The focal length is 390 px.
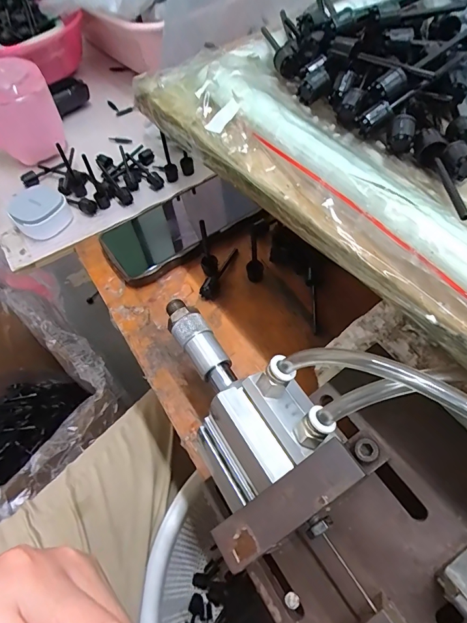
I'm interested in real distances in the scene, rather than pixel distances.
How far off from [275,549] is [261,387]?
0.327ft

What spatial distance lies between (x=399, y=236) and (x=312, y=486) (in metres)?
0.116

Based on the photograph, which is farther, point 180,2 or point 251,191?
point 180,2

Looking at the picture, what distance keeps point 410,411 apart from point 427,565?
7.8cm

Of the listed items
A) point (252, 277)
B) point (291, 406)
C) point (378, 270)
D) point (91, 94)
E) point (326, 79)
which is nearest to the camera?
point (378, 270)

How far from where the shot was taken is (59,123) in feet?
1.556

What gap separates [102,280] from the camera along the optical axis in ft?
1.216

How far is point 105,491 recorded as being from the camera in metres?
0.399

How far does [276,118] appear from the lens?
0.221m

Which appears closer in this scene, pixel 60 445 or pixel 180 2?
pixel 180 2

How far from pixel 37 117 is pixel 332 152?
1.298 feet

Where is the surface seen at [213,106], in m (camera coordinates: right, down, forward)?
(-0.013, -0.131, 0.248)

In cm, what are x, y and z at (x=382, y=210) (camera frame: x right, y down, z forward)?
(6.9, -4.7, 17.8)

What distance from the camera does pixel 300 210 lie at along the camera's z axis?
0.203 meters

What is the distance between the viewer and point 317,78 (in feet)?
0.748

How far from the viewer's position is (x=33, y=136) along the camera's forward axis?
18.91 inches

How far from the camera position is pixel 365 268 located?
0.595 ft

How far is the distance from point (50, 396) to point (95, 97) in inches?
24.06

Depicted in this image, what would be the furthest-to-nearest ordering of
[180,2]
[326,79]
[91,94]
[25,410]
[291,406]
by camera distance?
[25,410], [91,94], [180,2], [326,79], [291,406]

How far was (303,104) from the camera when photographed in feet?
0.774

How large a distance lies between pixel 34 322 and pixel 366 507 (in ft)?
2.054

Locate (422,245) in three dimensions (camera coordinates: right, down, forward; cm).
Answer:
(8.1, -2.8, 16.5)

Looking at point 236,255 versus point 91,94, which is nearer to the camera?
point 236,255
